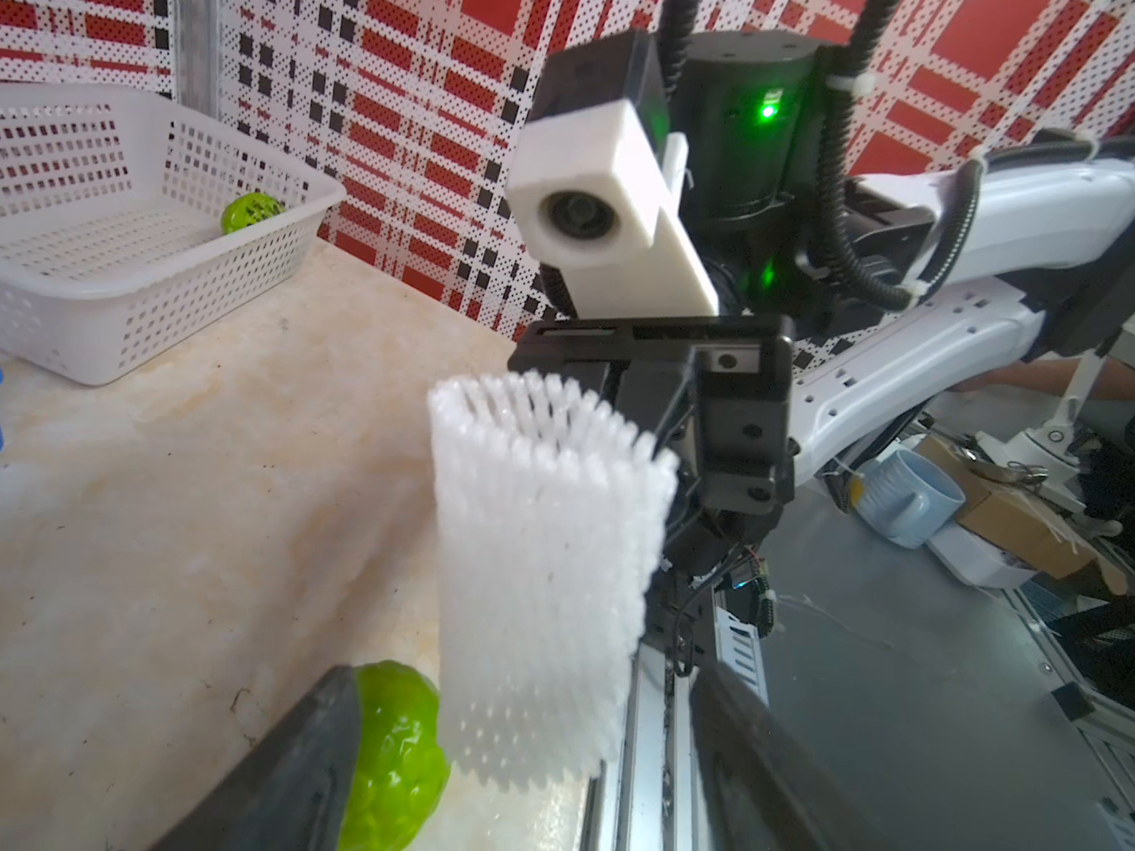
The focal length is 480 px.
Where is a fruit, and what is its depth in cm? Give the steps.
Location: (247, 208)
Edges: (221, 220), (275, 199)
Size in pixels = √((275 − 221)² + (220 − 199)²) = 58 px
Real size ≈ 5.7 cm
Distance from the camera = focal length × real size / size in pixels = 480 × 5.7 / 58 = 47.2 cm
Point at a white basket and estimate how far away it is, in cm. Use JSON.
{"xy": [27, 208], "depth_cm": 45.3}
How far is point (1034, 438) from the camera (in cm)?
98.6
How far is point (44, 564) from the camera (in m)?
0.27
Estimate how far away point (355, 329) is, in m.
0.54
